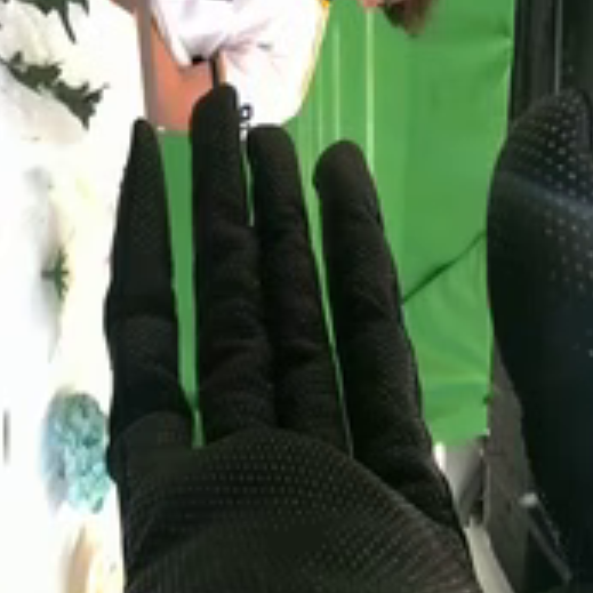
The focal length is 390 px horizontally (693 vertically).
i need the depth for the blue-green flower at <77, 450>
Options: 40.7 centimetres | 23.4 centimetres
23.4 centimetres
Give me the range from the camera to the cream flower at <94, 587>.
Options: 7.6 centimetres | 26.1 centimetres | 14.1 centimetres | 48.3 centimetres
26.1 centimetres
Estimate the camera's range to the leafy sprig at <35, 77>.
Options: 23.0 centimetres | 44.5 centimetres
23.0 centimetres
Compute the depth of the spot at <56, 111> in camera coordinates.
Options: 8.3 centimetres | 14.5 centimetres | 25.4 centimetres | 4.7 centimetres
25.4 centimetres
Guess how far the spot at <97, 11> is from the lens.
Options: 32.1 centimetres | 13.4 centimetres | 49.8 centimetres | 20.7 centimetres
32.1 centimetres
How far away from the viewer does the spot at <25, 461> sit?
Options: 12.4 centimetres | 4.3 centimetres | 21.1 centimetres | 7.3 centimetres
21.1 centimetres
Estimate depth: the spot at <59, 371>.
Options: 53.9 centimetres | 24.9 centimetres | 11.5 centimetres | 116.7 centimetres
24.9 centimetres
